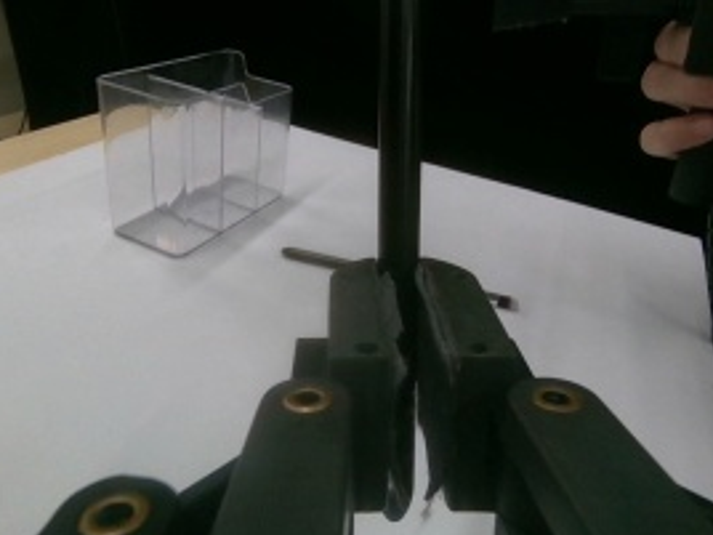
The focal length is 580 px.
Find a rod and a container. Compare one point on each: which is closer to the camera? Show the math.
Rod: at (397, 113), depth ≈ 8.7 cm
Container: at (195, 153), depth ≈ 34.0 cm
Comparison: 8.7 < 34.0
Answer: rod
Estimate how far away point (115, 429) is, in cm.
24.5
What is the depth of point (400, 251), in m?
0.089
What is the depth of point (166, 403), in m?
0.262
